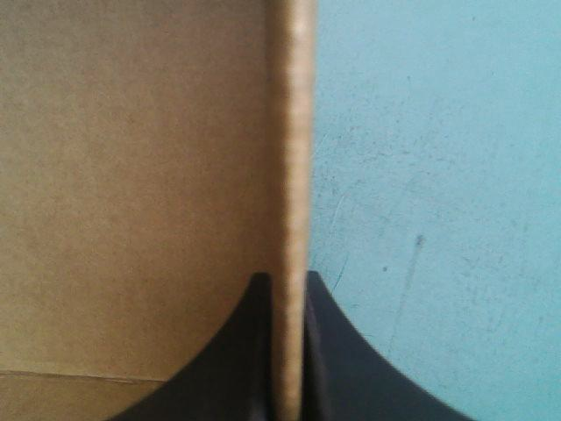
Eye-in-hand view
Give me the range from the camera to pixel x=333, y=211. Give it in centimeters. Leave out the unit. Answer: 36.3
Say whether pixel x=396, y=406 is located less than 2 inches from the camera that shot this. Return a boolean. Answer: False
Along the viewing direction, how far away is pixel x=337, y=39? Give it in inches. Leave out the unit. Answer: 15.5
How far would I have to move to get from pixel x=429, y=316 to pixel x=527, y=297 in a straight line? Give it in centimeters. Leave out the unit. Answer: 8.1
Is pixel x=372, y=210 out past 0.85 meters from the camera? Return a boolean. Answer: False
